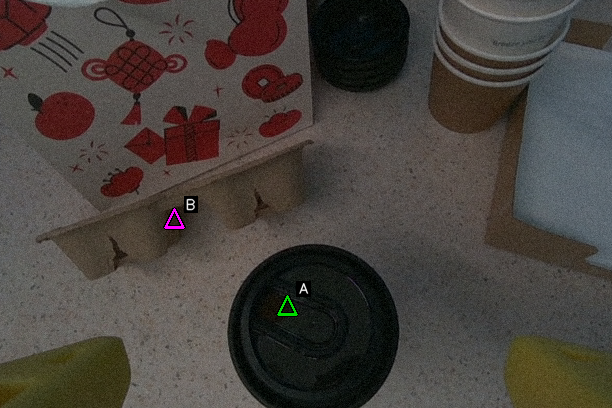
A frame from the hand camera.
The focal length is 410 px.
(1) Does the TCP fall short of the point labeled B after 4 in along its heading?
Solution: yes
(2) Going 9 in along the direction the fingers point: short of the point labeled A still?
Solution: no
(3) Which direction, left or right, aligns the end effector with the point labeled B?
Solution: left
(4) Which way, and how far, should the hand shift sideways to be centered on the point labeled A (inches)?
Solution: 0.5 to the left
